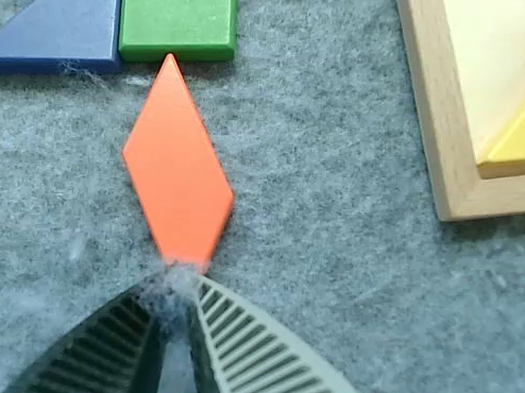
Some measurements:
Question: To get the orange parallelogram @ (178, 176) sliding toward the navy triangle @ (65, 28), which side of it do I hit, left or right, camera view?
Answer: right

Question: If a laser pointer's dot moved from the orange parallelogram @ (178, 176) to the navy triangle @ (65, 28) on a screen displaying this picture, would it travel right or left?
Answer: left

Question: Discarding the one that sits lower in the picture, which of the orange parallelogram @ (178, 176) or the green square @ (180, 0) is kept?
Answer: the green square

